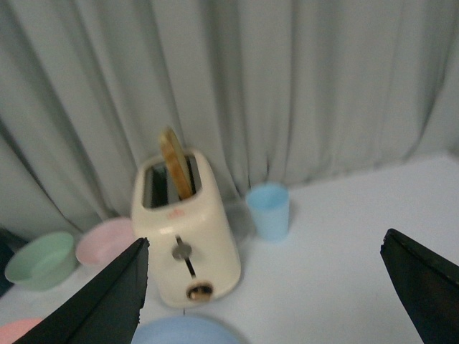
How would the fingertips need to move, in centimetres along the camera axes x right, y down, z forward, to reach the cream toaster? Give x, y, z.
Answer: (-5.5, 8.6, 27.7)
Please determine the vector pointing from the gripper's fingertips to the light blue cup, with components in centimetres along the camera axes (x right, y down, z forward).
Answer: (6.1, 2.3, 42.8)
